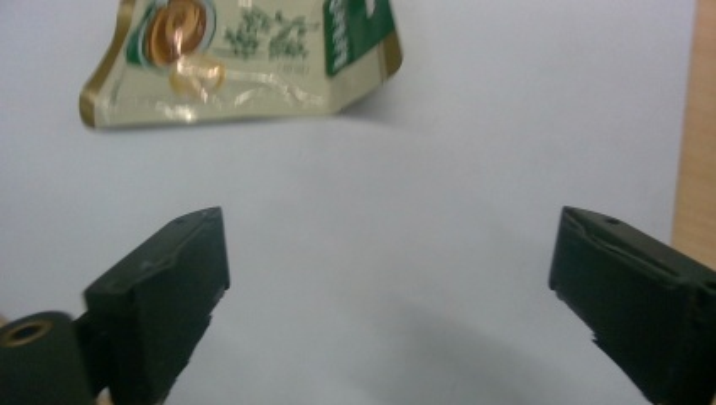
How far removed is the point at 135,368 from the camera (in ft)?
0.201

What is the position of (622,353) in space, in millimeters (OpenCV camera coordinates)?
(53, 30, 73)

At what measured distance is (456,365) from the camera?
14.0cm

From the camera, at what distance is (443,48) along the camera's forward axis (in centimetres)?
22.8

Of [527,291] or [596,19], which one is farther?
[596,19]

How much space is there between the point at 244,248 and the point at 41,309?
0.281 ft

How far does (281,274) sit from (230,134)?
0.085 m

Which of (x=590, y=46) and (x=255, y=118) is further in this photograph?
(x=590, y=46)

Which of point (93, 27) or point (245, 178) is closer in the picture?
point (245, 178)

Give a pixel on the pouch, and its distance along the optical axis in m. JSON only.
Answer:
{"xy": [245, 64], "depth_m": 0.207}

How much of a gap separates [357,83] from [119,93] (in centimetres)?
12.9

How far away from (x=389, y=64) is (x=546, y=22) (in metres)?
0.137

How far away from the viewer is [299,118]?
0.656 feet

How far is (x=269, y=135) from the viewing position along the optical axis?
0.195 metres

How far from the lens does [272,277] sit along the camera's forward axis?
0.158m

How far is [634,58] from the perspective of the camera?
0.224 meters

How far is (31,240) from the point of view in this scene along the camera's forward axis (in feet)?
0.551

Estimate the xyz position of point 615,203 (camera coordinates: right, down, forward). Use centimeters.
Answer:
(12.3, 0.1, 17.4)
